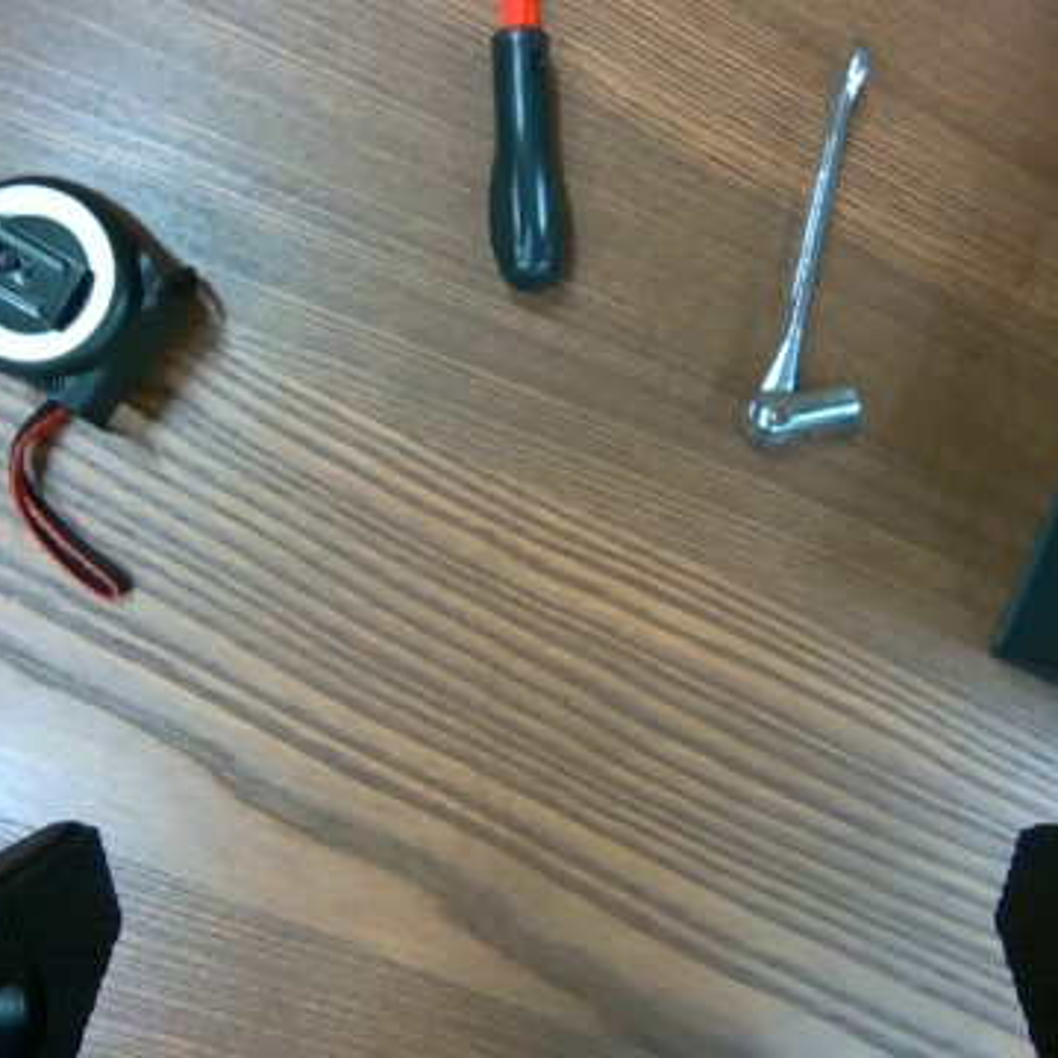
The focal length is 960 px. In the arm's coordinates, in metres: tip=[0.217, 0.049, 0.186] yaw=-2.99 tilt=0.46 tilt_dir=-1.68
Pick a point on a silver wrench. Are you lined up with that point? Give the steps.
Silver wrench: pixel (794, 412)
Where the gripper would land: (475, 632)
Error right in the picture ≈ 0.097 m
Error up in the picture ≈ 0.069 m
Picture right, in the arm's axes = (cos(yaw), sin(yaw)) = (cos(-2.99), sin(-2.99)) = (-0.989, -0.151)
Picture up, in the arm's axes = (-sin(yaw), cos(yaw)) = (0.151, -0.989)
Move = error right × picture right + error up × picture up = 0.097 × (-0.989, -0.151) + 0.069 × (0.151, -0.989) = (-0.086, -0.083) m
New position = tip + move = (0.217, 0.049) + (-0.086, -0.083) = (0.131, -0.034) m
Length of the move = √((-0.086)² + (-0.083)²) = 0.120 m
Lined up (within 0.02 m)? 0.120 ≥ 0.02, so no
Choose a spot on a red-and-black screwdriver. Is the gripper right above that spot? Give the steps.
Red-and-black screwdriver: pixel (527, 180)
Where the gripper would land: (475, 632)
Error right in the picture ≈ 0.012 m
Error up in the picture ≈ 0.134 m
Picture right, in the arm's axes = (cos(yaw), sin(yaw)) = (cos(-2.99), sin(-2.99)) = (-0.989, -0.151)
Picture up, in the arm's axes = (-sin(yaw), cos(yaw)) = (0.151, -0.989)
Move = error right × picture right + error up × picture up = 0.012 × (-0.989, -0.151) + 0.134 × (0.151, -0.989) = (0.008, -0.134) m
New position = tip + move = (0.217, 0.049) + (0.008, -0.134) = (0.225, -0.085) m
Length of the move = √(0.008² + (-0.134)²) = 0.134 m
Lined up (within 0.02 m)? 0.134 ≥ 0.02, so no
